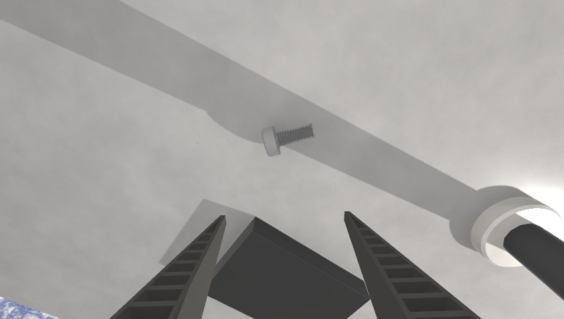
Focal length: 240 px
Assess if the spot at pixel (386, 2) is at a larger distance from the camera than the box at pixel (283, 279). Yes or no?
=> no
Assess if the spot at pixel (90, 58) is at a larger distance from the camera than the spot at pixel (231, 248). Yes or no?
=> no
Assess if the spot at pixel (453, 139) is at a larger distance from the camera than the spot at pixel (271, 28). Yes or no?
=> yes
